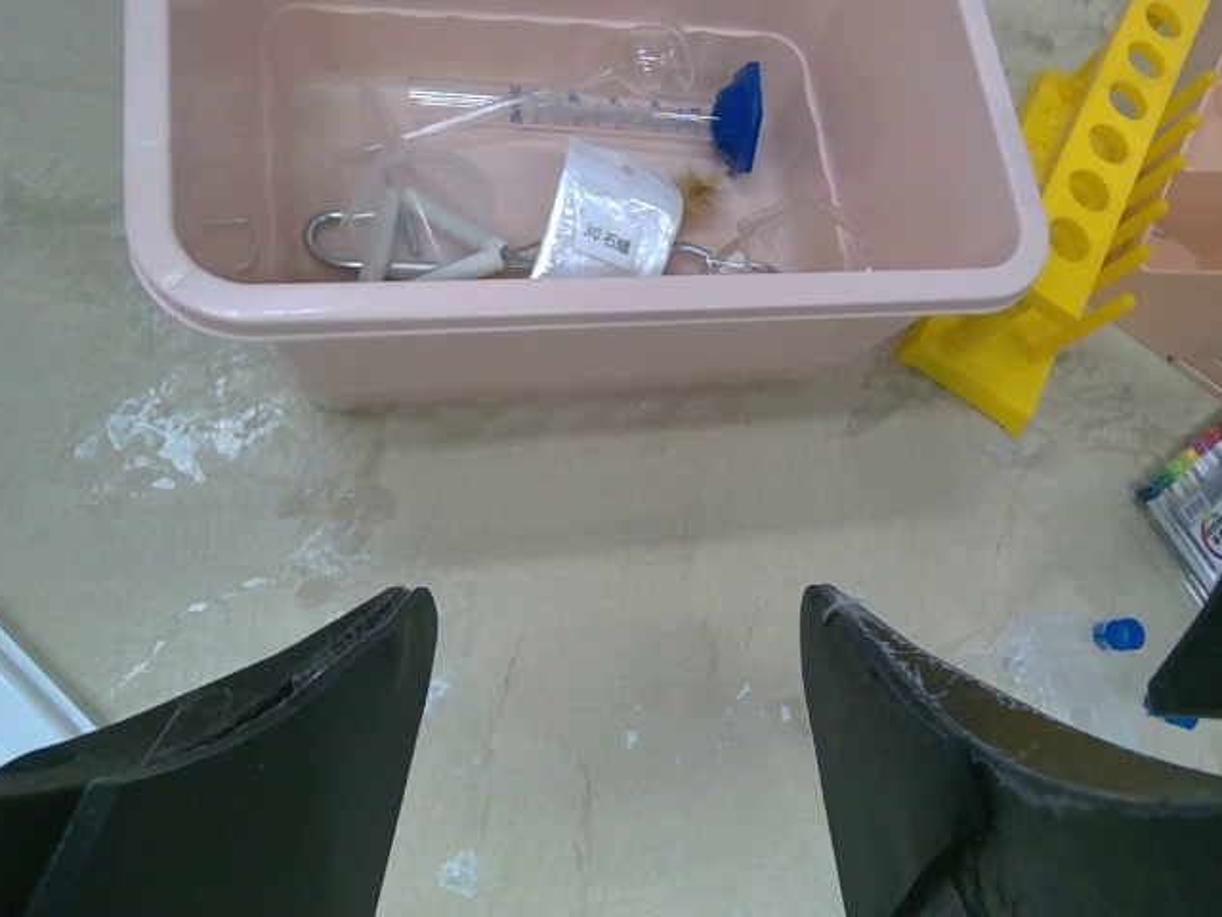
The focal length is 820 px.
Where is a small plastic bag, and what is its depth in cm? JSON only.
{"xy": [619, 205], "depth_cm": 37.4}
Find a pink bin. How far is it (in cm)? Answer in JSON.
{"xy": [890, 128], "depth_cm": 35.4}
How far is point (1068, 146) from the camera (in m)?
0.377
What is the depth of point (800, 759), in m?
0.365
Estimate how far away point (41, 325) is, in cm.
33.5
